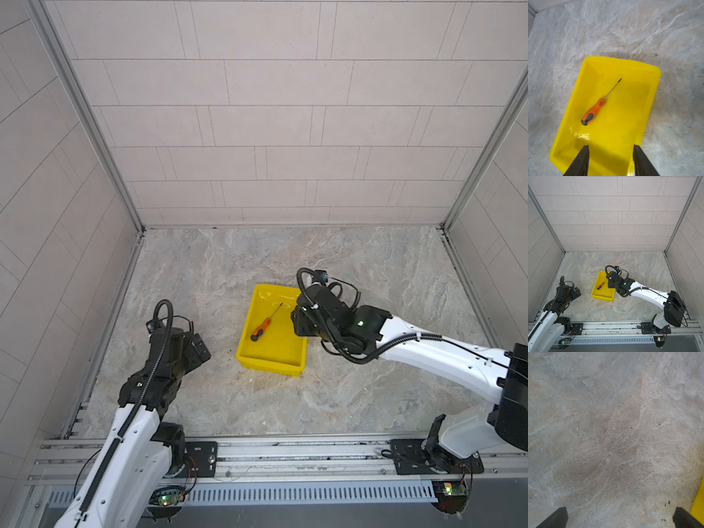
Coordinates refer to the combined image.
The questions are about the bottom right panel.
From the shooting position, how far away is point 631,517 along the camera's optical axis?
16.0cm

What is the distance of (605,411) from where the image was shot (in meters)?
0.189

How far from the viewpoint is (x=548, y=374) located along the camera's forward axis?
0.180 meters

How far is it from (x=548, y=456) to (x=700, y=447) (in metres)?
0.265

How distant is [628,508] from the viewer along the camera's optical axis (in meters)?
0.162

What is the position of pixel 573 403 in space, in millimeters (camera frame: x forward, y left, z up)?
(179, 63, 51)

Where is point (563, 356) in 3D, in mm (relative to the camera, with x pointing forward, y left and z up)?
(193, 83, 124)

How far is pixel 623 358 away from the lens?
0.220 meters

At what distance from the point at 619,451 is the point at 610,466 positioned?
0.084 ft

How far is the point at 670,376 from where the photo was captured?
0.240 meters

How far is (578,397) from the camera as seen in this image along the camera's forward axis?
0.601 ft

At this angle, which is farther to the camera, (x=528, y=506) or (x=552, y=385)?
(x=552, y=385)

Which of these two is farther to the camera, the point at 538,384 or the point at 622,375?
the point at 622,375

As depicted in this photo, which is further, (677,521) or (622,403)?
(622,403)

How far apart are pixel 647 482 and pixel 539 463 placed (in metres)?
0.154

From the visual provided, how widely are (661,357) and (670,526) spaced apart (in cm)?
30.1

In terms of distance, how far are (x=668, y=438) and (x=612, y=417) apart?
0.107 metres

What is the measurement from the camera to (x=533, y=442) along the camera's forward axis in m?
0.155

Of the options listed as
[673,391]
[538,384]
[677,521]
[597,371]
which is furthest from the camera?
[673,391]

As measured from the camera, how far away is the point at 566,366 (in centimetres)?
19.0

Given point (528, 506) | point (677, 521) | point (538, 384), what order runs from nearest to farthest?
point (677, 521)
point (528, 506)
point (538, 384)

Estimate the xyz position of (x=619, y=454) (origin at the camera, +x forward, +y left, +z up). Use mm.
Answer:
(177, -6, -21)

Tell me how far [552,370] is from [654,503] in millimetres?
246
